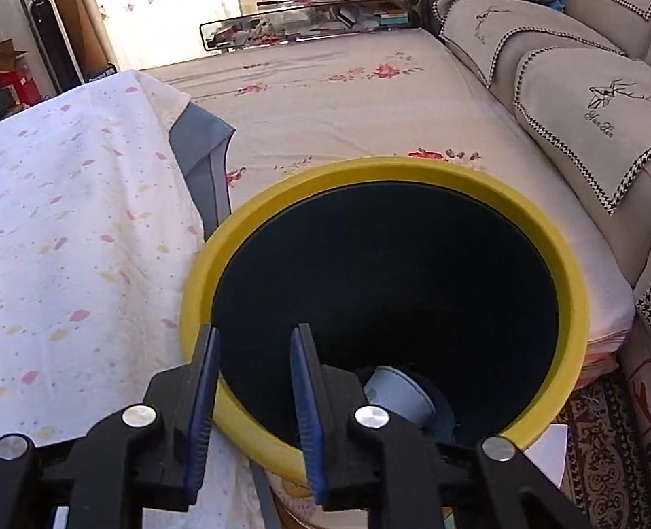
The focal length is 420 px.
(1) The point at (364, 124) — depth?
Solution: 131.4 cm
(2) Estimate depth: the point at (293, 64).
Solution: 179.6 cm
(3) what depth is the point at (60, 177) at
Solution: 25.8 cm
